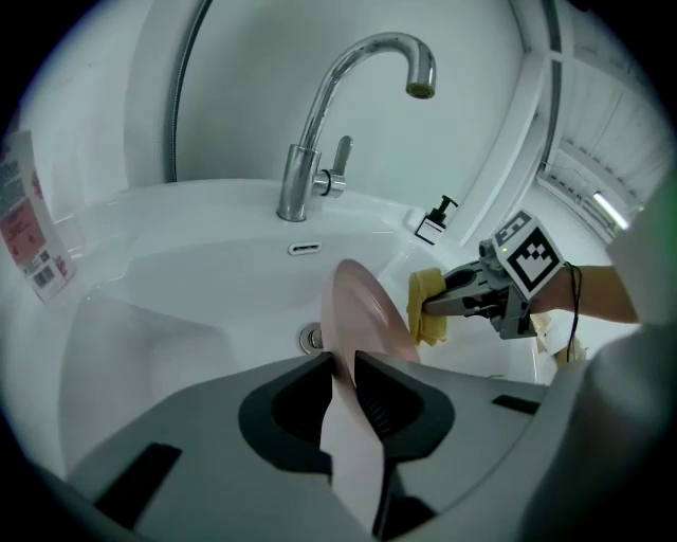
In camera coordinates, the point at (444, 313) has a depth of 19.2 centimetres.
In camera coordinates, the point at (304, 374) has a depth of 7.1 centimetres.
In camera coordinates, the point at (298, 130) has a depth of 30.6 centimetres.
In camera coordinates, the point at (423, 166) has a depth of 57.8 centimetres.
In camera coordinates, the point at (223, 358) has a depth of 17.7 centimetres.
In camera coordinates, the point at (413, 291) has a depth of 22.1 centimetres.
